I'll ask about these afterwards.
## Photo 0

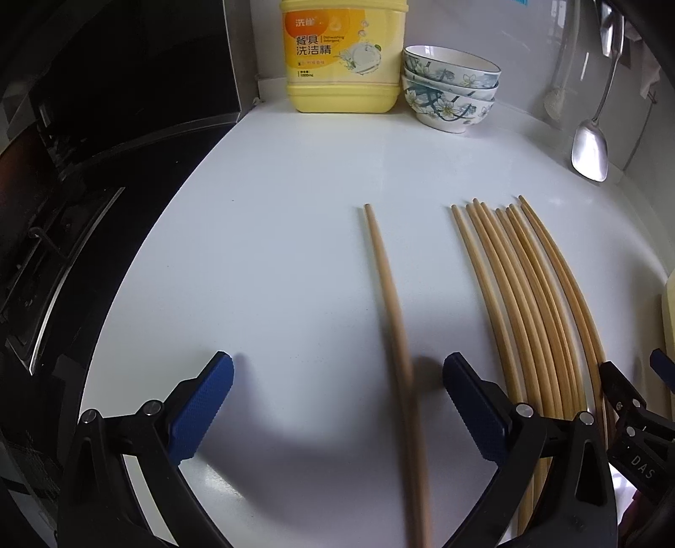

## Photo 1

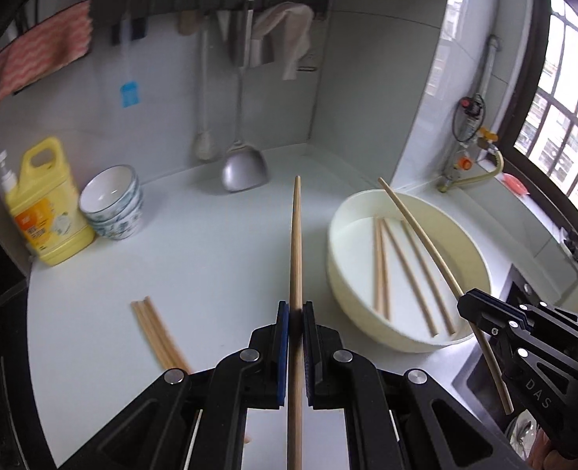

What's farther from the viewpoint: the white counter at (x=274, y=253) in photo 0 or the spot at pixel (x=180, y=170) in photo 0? The spot at pixel (x=180, y=170) in photo 0
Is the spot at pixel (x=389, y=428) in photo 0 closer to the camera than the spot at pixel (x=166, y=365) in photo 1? Yes
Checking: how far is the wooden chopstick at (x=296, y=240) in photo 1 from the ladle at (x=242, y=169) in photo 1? About 339 millimetres
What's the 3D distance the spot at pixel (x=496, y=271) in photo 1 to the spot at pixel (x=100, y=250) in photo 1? About 848 millimetres
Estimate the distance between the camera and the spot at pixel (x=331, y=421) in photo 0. About 101 millimetres
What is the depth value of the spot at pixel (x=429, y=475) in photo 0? About 85 millimetres
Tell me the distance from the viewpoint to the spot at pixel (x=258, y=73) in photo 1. About 416 millimetres
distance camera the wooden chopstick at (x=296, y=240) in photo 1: About 161 millimetres
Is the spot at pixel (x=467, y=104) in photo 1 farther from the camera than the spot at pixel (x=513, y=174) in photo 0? Yes
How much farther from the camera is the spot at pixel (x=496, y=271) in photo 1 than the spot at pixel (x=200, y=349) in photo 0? 297 millimetres
